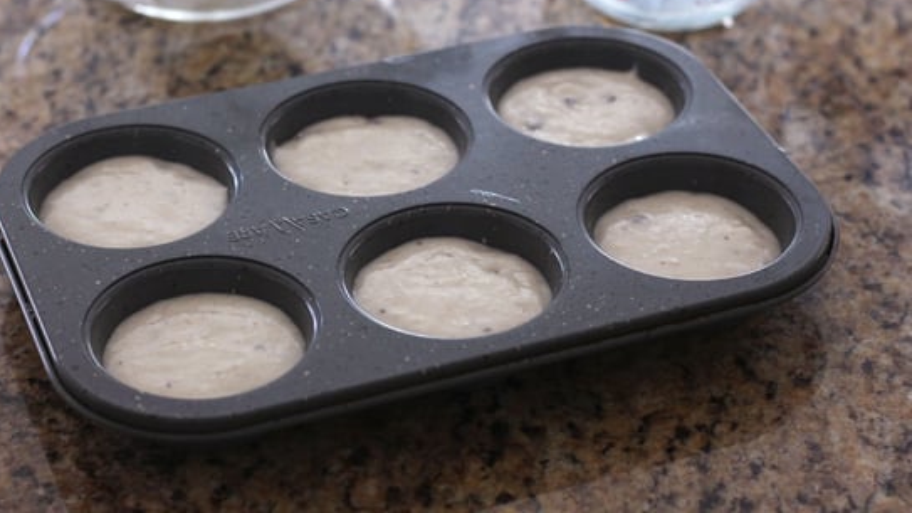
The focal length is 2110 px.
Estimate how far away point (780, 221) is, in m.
0.717
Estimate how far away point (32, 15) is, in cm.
88.1
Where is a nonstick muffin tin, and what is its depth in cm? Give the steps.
Location: (356, 229)
Edges: (14, 283), (800, 175)
Size in the image = √((800 − 14)² + (283 − 175)²) = 793 px
True size ≈ 26.4 cm
Depth = focal length × true size / size in the image = 2110 × 26.4 / 793 = 70.2 cm
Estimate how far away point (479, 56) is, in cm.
78.7
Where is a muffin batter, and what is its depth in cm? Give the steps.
Location: (204, 347)
Edges: (104, 354), (303, 338)
Size in the image = √((303 − 104)² + (354 − 338)²) = 200 px
True size ≈ 6.3 cm
Depth = focal length × true size / size in the image = 2110 × 6.3 / 200 = 66.5 cm
